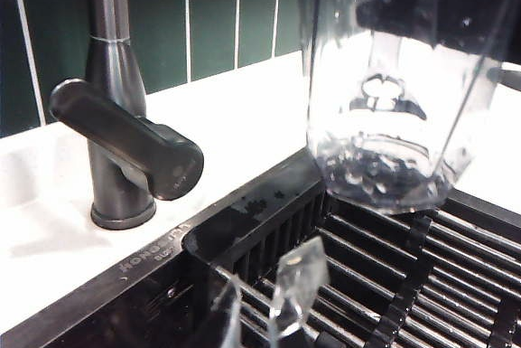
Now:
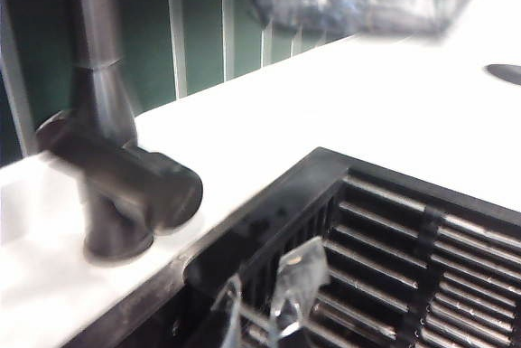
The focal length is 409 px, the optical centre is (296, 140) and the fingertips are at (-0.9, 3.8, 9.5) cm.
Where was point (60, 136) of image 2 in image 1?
[75, 99]
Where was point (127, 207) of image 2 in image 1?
[133, 171]
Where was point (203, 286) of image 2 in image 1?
[200, 253]
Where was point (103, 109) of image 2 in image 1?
[115, 80]
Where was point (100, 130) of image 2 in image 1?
[112, 97]
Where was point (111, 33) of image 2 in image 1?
[127, 12]
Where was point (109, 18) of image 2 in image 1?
out of view
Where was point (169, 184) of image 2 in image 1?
[172, 153]
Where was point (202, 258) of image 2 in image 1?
[201, 228]
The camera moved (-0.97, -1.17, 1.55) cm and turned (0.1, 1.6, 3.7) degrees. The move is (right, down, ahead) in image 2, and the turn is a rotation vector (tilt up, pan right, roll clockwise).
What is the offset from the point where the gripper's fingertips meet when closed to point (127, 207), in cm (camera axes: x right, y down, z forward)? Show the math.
Same point in image 1: (133, 171)
Lens distortion: small
With the camera's turn undone = (133, 171) rotated by (-0.1, -1.6, -3.7) degrees = (122, 183)
Shift in y = 183 − 207 = -24 px
Pixels from centre = 183 − 140 = 43 px
Depth = (focal length × move down − pixels from centre × move ahead) / shift = (409 × (-1.17) − 43 × 1.55) / (-24) = (-478.53 − 66.65) / (-24) = -545.18 / (-24) = 22.7 cm
Right of the camera = (x − centre x) × depth / focal length = (127 − 296) × 22.7 / 409 = -9.4 cm
Down from the camera = (y − centre y) × depth / focal length = (207 − 140) × 22.7 / 409 = 3.7 cm
From the fingertips = (right, down, depth) − fingertips = (-9.4, 3.7, 22.7) − (-0.9, 3.8, 9.5) = (-8.5, -0.1, 13.2) cm
Between the fingers? no
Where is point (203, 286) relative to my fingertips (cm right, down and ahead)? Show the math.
Same point in image 1: (200, 253)
Lens distortion: small
With the camera's turn undone = (200, 253) rotated by (-0.1, -1.6, -3.7) degrees = (195, 261)
Shift in y = 261 − 286 = -25 px
Pixels from centre = 261 − 140 = 121 px
Depth = (focal length × move down − pixels from centre × move ahead) / shift = (409 × (-1.17) − 121 × 1.55) / (-25) = (-478.53 − 187.55) / (-25) = -666.08 / (-25) = 26.6 cm
Right of the camera = (x − centre x) × depth / focal length = (203 − 296) × 26.6 / 409 = -6.0 cm
Down from the camera = (y − centre y) × depth / focal length = (286 − 140) × 26.6 / 409 = 9.5 cm
From the fingertips = (right, down, depth) − fingertips = (-6.0, 9.5, 26.6) − (-0.9, 3.8, 9.5) = (-5.1, 5.7, 17.1) cm
Between the fingers? no
